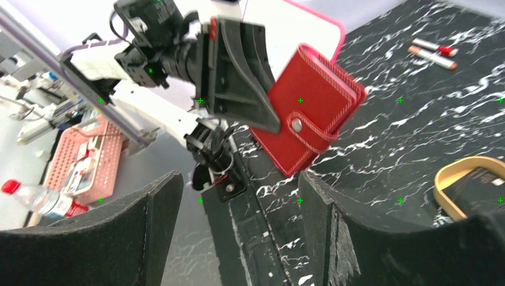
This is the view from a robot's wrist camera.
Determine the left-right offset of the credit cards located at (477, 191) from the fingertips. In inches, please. right: 14.0 inches
